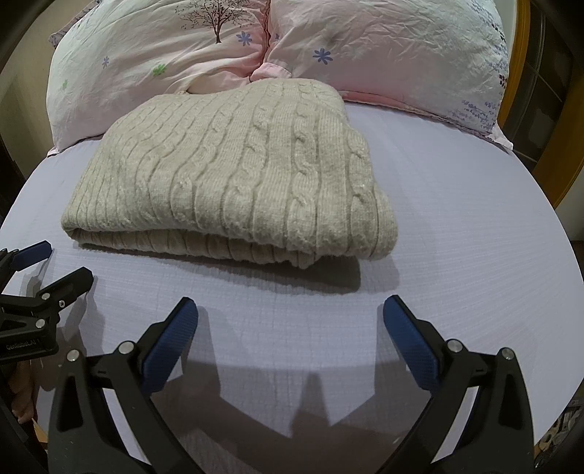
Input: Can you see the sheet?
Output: Yes
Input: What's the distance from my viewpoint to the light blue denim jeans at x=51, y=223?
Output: Not in this picture
